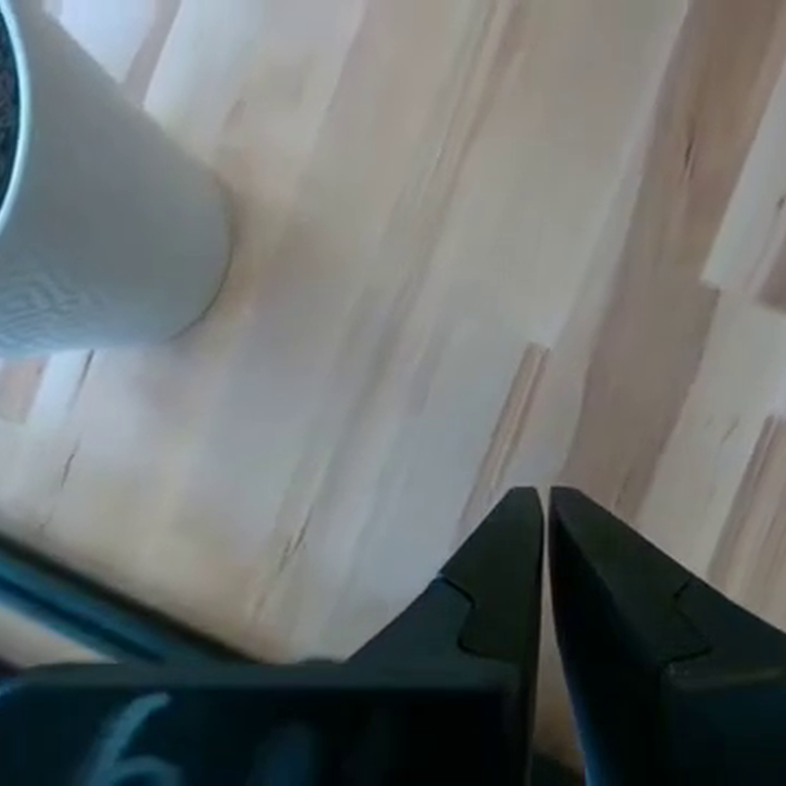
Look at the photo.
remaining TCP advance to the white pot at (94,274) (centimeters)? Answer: Around 13.1 cm.
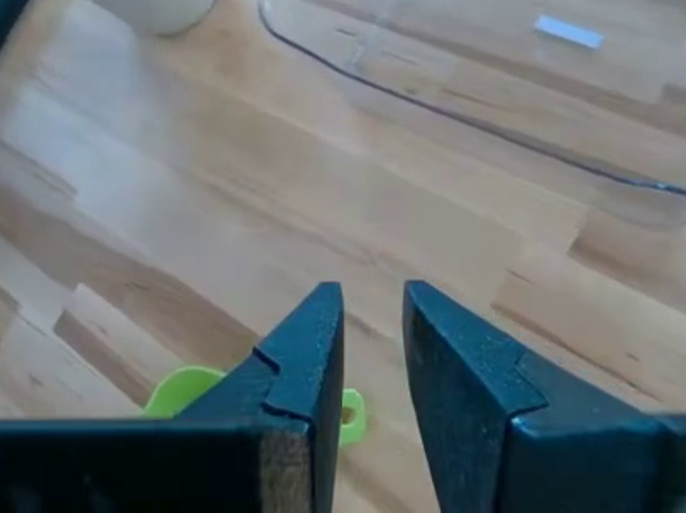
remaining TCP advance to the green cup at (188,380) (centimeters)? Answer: Around 18.3 cm.
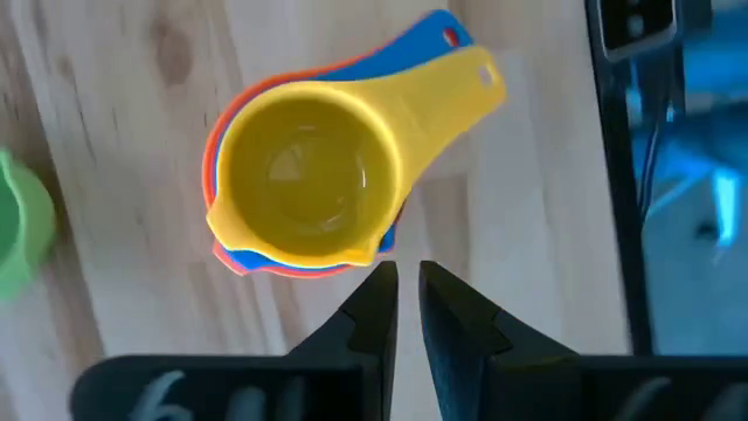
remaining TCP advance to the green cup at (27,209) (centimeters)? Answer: Around 5.0 cm.
